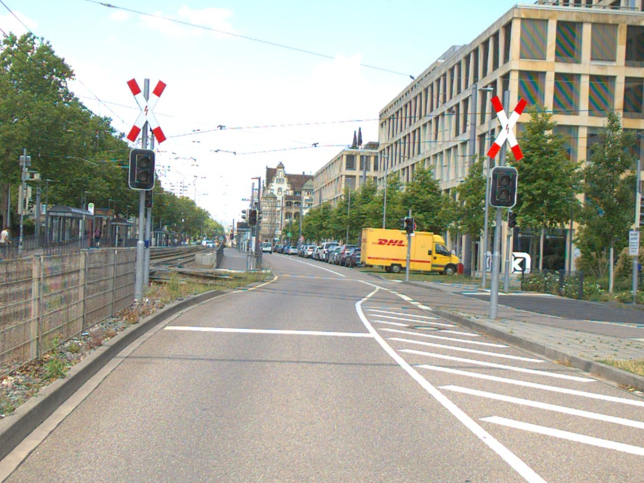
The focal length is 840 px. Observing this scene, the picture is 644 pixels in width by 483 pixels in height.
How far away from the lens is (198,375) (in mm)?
9247

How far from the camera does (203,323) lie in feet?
49.0

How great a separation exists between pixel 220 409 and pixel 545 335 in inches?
304

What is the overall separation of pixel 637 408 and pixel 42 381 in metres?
5.73

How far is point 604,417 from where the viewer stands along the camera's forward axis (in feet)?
25.2

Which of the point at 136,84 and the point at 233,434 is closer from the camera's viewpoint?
the point at 233,434

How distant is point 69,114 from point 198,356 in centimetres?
7093

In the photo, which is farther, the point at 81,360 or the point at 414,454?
the point at 81,360

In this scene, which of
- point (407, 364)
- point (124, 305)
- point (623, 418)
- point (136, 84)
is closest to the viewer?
point (623, 418)

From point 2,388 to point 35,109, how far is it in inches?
2821

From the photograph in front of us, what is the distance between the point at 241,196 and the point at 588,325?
3073 cm

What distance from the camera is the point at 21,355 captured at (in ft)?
25.9

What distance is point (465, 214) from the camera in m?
49.3

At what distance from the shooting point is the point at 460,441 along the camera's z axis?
6.56 m

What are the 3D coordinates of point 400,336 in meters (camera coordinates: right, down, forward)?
(1.28, 1.49, 13.93)

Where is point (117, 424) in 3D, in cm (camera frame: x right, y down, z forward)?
(-166, 142, 678)

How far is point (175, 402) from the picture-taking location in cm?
771

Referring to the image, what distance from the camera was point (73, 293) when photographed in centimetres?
1027

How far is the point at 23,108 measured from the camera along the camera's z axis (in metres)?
75.5

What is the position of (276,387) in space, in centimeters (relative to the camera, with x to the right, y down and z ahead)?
(-48, 144, 872)

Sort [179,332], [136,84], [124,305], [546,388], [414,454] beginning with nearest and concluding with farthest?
[414,454] < [546,388] < [179,332] < [124,305] < [136,84]

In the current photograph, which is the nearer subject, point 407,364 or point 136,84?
point 407,364

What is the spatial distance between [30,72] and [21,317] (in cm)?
7539
